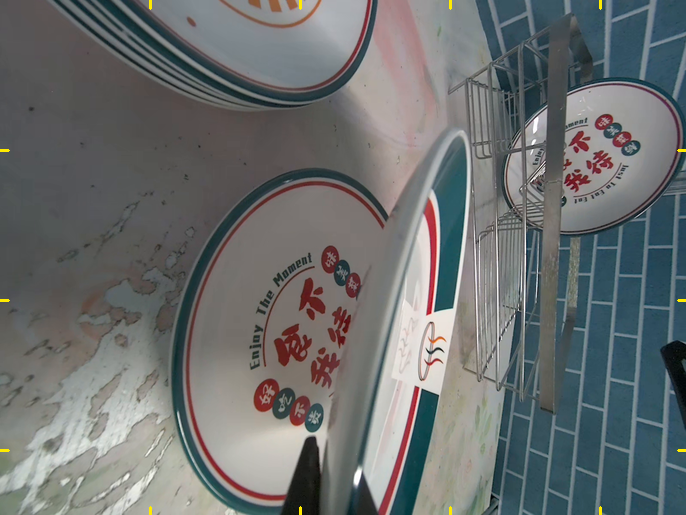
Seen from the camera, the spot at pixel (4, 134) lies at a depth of 9.5 centimeters.
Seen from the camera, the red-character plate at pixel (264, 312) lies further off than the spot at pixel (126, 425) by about 4.9 centimeters.
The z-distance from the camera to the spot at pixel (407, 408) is 18.2 centimeters.
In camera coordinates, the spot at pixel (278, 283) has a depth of 17.5 centimeters.
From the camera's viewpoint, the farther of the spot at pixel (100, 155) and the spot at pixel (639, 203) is the spot at pixel (639, 203).
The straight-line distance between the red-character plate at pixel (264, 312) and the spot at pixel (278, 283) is 1.9 centimeters.
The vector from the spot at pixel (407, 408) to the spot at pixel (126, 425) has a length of 15.4 centimeters.
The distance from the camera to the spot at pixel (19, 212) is 9.7 centimeters.
